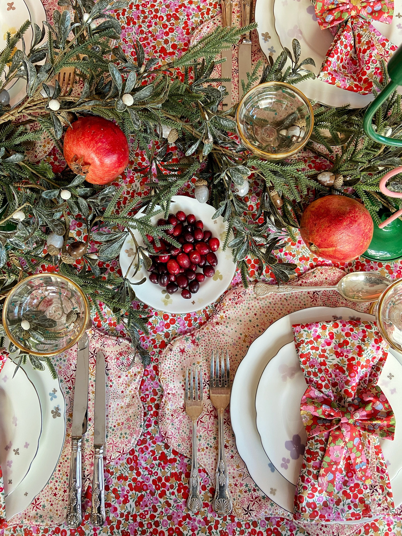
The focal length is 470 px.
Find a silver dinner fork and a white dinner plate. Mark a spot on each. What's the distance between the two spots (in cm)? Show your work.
Silver dinner fork: at (221, 404), depth ≈ 58.1 cm
White dinner plate: at (45, 439), depth ≈ 58.3 cm
Difference across the image ≈ 22.3 cm
Depth difference = 58.3 − 58.1 = 0.2 cm
Total distance = √(difference across the image² + depth difference²) = √(22.3² + 0.2²) = 22.3 cm
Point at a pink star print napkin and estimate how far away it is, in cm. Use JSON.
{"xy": [342, 423], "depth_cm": 52.9}
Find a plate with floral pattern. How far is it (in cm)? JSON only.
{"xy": [249, 393], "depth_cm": 57.7}
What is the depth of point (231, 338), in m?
0.602
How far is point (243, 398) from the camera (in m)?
0.577
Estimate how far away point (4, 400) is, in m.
0.579
